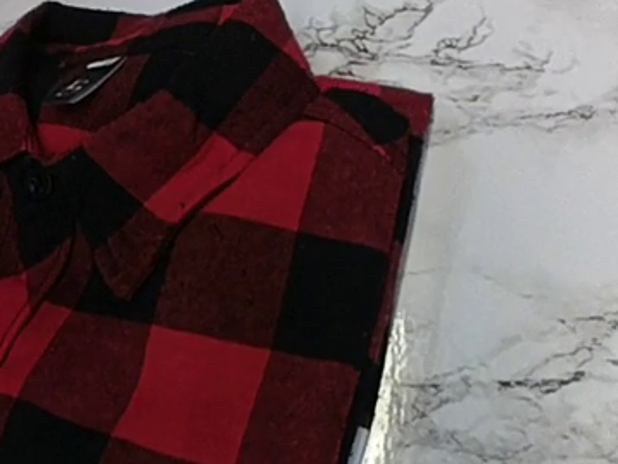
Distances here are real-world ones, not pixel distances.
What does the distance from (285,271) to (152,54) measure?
106mm

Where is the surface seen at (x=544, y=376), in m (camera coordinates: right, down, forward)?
(0.079, 0.046, 0.183)

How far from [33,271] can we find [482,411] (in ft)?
0.536

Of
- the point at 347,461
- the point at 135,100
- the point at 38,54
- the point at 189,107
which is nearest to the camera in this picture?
the point at 347,461

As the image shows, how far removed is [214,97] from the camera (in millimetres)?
195

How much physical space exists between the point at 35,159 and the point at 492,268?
0.165 metres

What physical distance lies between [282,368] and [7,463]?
3.61 inches

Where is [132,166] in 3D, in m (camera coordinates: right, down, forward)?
(-0.059, -0.023, 0.193)

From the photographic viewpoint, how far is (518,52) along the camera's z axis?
23.2cm

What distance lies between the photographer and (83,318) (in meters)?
0.189

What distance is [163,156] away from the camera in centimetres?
19.4

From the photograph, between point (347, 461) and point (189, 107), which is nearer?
point (347, 461)

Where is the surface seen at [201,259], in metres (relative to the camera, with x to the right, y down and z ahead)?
(-0.033, 0.008, 0.179)

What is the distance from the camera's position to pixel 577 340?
185 millimetres

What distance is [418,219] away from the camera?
0.693 feet

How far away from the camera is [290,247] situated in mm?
181

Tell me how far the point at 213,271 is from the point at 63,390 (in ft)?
0.200

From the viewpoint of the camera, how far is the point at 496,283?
198 mm

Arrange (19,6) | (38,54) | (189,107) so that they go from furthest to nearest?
(19,6) → (38,54) → (189,107)

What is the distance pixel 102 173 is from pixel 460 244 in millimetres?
125

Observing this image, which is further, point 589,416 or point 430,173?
point 430,173

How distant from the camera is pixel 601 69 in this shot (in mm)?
223

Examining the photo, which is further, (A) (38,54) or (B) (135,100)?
(A) (38,54)
